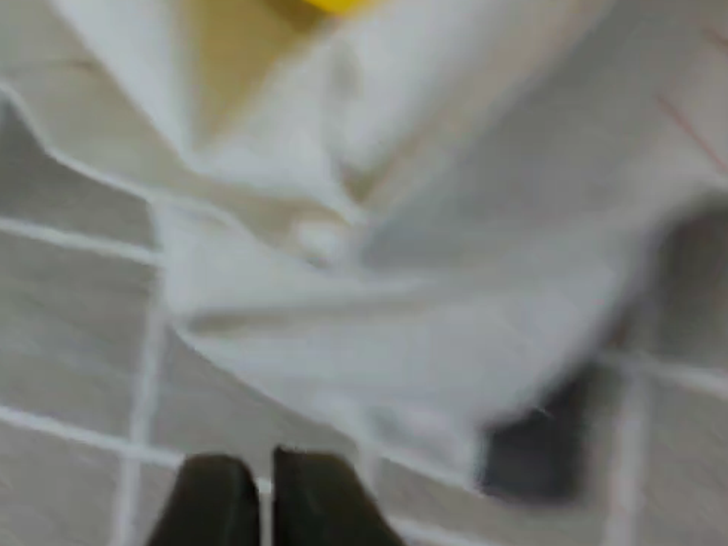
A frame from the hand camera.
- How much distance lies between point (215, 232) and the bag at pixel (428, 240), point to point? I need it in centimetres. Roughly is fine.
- Around 4cm
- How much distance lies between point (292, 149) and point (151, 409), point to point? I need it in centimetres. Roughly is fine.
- Around 10cm
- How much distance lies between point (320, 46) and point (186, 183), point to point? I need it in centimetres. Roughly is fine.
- Around 4cm
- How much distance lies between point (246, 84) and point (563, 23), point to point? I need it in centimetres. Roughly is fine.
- Around 6cm
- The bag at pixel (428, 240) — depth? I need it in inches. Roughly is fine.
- Around 9in
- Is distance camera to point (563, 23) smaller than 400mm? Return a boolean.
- True
